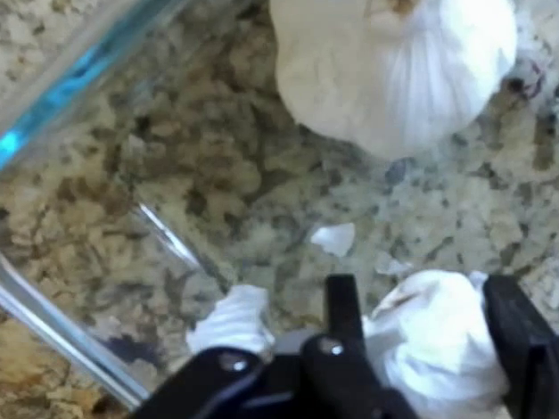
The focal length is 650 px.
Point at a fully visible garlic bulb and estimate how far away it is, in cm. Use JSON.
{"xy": [392, 11], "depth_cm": 14.4}
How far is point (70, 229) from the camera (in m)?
0.22
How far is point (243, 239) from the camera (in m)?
0.22
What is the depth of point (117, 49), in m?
0.19
